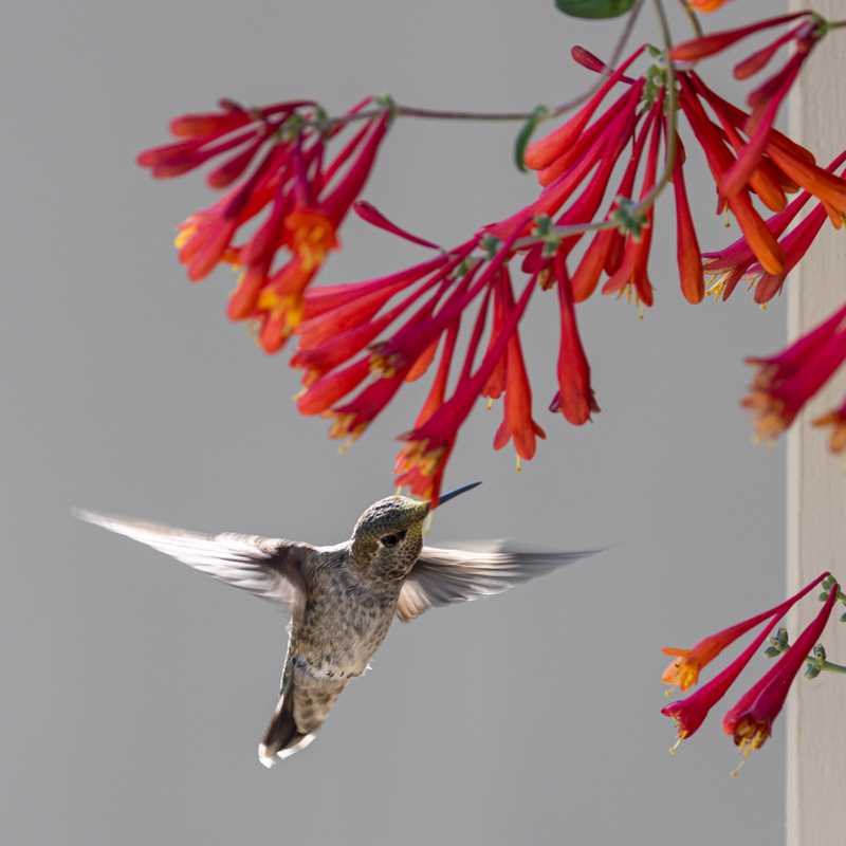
How far away does the hovering hummingbird near [342, 592] sit from the point where this was shot?
A: 0.74 metres
B: 0.42 metres
B
Looking at this picture, how long is the hovering hummingbird near [342, 592]?
A: 0.05 metres
B: 0.11 metres
B
